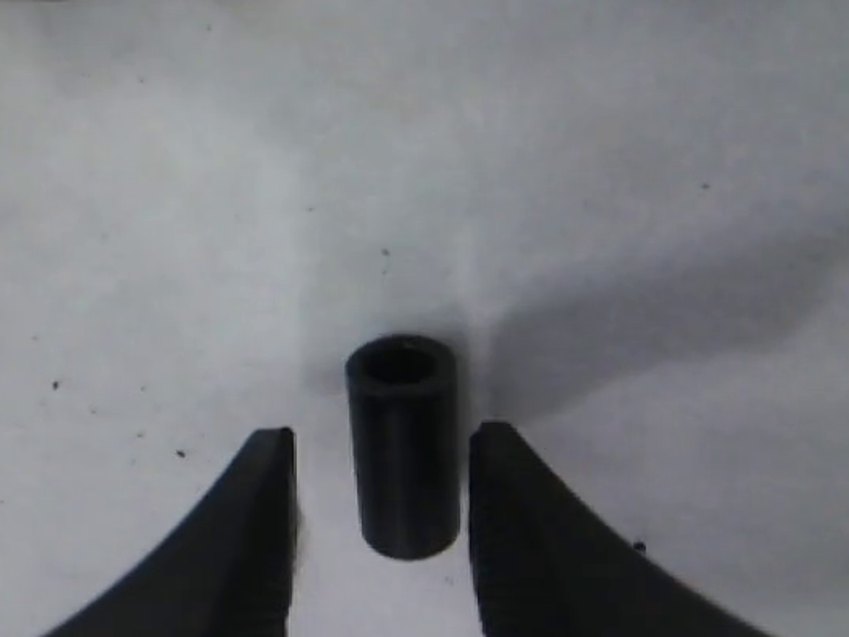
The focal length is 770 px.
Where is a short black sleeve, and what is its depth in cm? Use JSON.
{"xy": [408, 464], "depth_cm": 12.4}
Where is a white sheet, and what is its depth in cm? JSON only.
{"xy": [619, 154], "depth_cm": 11.4}
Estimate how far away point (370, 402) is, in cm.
12.1
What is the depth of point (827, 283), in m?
0.116
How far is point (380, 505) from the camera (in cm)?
12.8
